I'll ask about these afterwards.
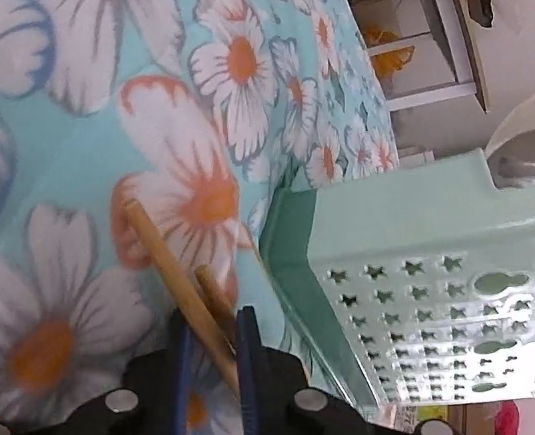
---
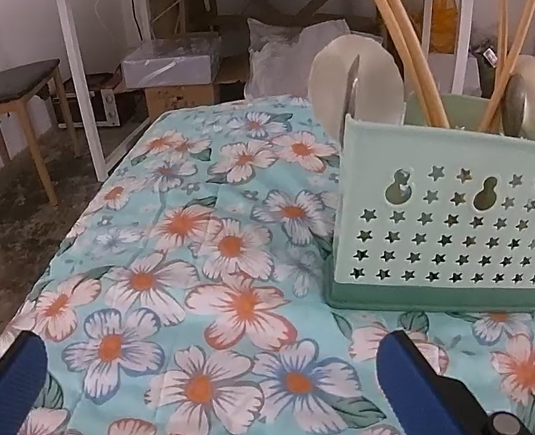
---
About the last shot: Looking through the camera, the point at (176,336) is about 25 cm away.
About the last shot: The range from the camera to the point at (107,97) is 161 cm.
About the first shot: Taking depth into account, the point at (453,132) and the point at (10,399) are 246 cm apart.
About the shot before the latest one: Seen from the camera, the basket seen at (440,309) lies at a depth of 17 cm.
